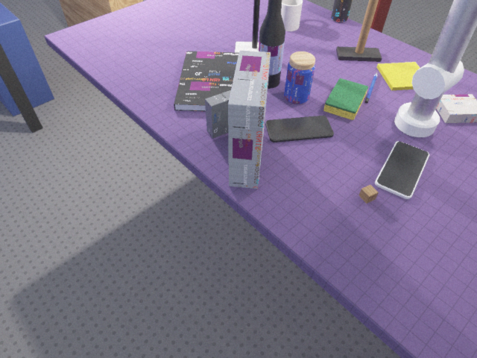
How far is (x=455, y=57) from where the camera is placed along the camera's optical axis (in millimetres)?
696

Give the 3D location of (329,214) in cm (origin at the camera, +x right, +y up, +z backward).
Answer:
(16.9, -6.5, -68.7)

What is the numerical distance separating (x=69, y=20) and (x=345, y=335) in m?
2.383

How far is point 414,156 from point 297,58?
329mm

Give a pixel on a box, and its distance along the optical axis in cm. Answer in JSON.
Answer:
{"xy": [457, 108], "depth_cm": 85.4}

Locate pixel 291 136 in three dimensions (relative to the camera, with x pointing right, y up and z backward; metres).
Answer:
(0.115, 0.092, -0.811)

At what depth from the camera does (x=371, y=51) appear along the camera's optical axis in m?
1.033

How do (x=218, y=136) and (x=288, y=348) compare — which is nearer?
(x=218, y=136)

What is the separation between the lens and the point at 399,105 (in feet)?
2.958

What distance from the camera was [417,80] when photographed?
0.755 meters

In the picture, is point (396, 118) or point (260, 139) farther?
point (396, 118)

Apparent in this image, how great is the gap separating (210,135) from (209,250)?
73.8 cm

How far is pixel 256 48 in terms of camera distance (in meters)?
1.035

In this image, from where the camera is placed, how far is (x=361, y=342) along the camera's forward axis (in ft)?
4.050

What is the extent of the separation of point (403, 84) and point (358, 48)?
0.166 meters

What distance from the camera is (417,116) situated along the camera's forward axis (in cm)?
80.8

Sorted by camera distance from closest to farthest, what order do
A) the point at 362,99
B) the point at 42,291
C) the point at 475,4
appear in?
1. the point at 475,4
2. the point at 362,99
3. the point at 42,291

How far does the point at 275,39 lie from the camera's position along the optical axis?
0.840 meters
